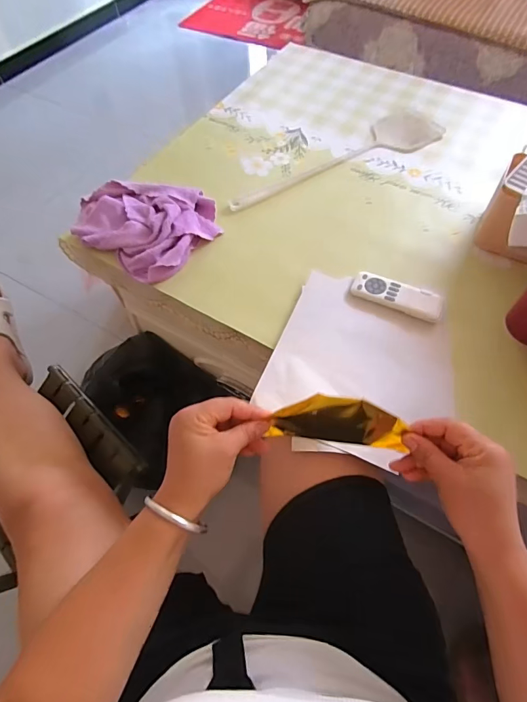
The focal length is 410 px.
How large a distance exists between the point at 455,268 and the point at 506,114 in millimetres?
444

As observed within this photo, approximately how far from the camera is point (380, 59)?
1.262 m

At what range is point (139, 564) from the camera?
34.9cm

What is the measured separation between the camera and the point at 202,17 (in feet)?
7.396

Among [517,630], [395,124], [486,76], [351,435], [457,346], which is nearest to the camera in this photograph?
[517,630]

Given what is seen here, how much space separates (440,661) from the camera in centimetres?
43.8

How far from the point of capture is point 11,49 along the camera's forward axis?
199.3cm

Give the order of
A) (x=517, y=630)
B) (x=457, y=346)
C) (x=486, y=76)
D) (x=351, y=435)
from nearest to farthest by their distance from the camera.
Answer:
(x=517, y=630) < (x=351, y=435) < (x=457, y=346) < (x=486, y=76)

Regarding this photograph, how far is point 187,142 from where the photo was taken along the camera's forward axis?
2.568 ft

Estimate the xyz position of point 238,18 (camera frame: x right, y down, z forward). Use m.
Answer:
(-0.134, -1.811, 2.237)

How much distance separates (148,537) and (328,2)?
60.93 inches

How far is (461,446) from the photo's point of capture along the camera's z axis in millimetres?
367

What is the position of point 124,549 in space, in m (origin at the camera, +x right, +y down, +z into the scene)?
(-0.119, 0.170, 0.353)

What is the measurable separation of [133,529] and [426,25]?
148.6 cm

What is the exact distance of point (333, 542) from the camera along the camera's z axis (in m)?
0.508

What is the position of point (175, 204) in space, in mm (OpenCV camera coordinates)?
(-140, -232, 653)

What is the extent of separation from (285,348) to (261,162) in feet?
1.354

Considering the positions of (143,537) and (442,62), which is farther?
(442,62)

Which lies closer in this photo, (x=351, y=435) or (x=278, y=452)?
(x=351, y=435)

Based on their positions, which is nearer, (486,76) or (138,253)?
(138,253)

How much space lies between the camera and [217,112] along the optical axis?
33.24 inches

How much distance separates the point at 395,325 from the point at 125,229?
426 mm

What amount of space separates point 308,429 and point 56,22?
8.801 feet
